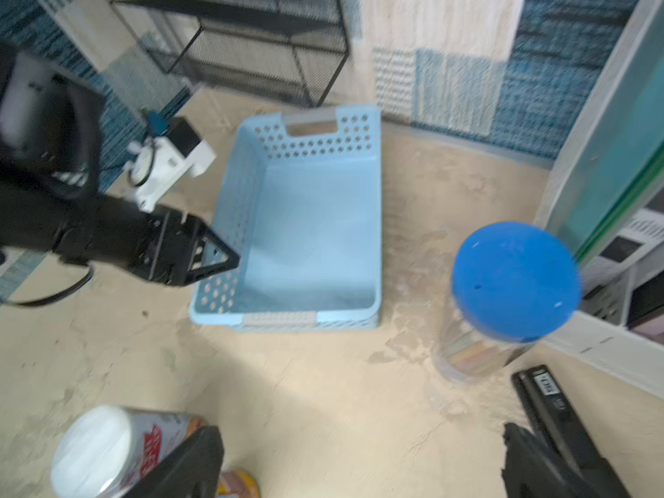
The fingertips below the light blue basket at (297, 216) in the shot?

yes

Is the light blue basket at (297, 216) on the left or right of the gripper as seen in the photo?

left

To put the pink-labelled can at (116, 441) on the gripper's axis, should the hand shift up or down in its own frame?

down

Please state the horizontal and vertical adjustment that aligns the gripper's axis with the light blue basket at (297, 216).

left by 0.102 m, down by 0.053 m

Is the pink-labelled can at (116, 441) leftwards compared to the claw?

yes

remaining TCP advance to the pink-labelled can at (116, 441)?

roughly 0.104 m

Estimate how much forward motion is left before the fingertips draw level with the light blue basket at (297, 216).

roughly 0.402 m

